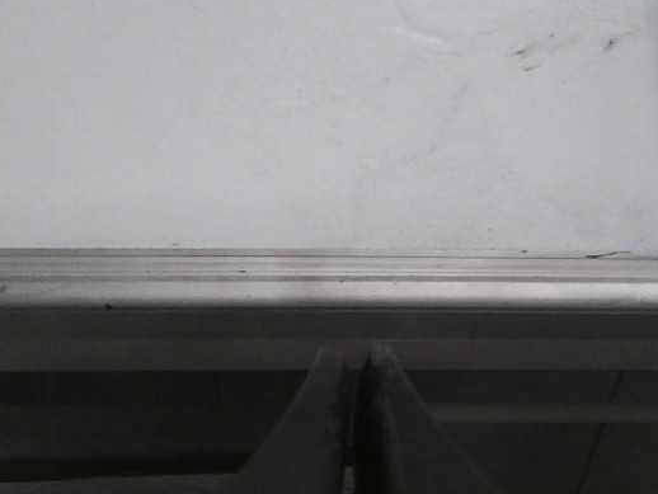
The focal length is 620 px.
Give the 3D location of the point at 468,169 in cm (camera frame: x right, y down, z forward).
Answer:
(4.7, -2.6, 21.0)

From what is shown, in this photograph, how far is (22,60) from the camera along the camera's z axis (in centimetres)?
20.8

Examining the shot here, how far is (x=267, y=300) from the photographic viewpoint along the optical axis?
8.04 inches

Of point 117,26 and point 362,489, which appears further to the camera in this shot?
point 117,26

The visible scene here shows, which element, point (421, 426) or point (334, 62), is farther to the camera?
point (334, 62)

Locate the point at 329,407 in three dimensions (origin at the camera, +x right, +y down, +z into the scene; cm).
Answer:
(0.0, 2.3, 9.1)

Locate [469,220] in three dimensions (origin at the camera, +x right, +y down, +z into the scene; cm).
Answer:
(4.8, -0.9, 21.0)

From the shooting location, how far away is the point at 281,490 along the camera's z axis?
7.1 cm

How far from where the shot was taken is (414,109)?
0.21 m

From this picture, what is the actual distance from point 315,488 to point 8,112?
0.18 meters

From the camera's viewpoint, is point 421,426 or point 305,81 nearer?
point 421,426

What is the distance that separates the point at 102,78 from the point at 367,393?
0.16 metres

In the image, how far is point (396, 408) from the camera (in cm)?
9.0

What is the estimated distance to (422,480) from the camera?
0.07m

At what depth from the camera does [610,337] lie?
8.15 inches

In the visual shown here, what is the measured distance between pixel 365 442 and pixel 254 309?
0.349 ft

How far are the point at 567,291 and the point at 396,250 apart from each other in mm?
57

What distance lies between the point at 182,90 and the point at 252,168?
0.04m

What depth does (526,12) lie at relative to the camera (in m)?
0.21

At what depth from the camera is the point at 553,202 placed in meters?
0.21
